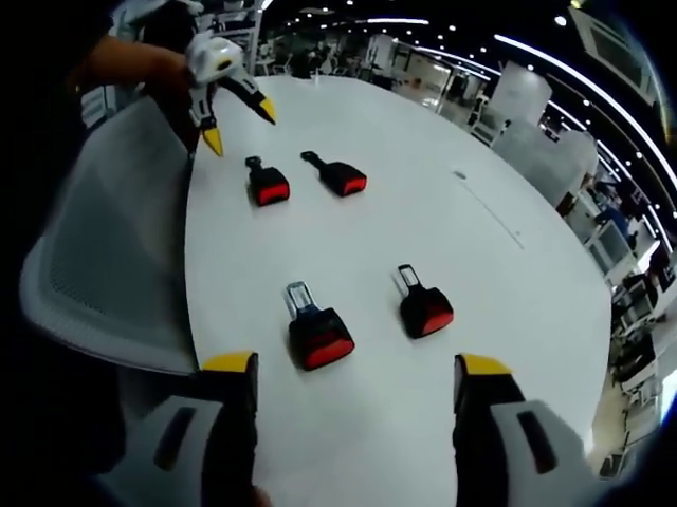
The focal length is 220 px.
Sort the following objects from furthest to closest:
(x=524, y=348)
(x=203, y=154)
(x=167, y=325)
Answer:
(x=203, y=154) → (x=524, y=348) → (x=167, y=325)

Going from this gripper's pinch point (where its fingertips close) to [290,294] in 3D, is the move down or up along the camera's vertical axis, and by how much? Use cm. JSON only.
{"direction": "up", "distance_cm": 2.5}

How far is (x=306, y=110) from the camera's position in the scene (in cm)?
61.0

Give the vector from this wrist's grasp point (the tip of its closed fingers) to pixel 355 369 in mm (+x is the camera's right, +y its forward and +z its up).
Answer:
(6, 67, -42)

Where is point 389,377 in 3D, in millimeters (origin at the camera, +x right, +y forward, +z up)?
(43, 192, -115)

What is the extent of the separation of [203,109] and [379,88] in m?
1.529

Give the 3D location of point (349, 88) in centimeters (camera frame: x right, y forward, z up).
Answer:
(2.5, 104.3, 101.2)

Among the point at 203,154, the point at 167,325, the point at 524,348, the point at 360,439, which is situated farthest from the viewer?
the point at 203,154

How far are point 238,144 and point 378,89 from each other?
52.17 inches

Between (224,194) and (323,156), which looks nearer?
(224,194)

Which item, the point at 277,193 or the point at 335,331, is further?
the point at 277,193

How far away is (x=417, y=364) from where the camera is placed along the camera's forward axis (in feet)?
0.669

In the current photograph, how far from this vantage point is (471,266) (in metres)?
0.306

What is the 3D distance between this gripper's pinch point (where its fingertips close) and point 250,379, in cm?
7.0

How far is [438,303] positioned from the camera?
221 millimetres

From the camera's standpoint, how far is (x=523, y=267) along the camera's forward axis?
0.338m

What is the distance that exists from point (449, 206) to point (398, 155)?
0.187m

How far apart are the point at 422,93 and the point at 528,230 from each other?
4.911 meters

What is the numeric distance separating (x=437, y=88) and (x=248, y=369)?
5.354 metres

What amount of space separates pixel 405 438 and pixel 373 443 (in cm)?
3.1

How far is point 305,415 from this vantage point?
0.518 ft

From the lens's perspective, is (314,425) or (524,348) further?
(524,348)

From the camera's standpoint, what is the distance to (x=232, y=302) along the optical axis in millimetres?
207

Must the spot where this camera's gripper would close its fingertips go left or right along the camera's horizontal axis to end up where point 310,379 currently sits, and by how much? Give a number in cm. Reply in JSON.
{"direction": "left", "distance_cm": 3.5}

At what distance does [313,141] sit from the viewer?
455 mm

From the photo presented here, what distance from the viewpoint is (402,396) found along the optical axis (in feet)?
0.596

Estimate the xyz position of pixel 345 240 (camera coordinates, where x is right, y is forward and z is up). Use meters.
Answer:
(0.000, 0.287, 0.024)
